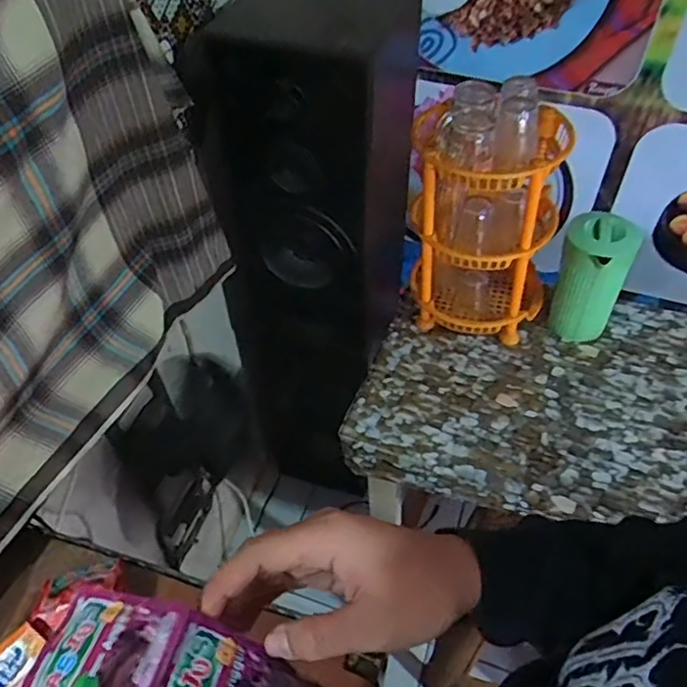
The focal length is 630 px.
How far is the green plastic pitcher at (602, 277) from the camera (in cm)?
103.3
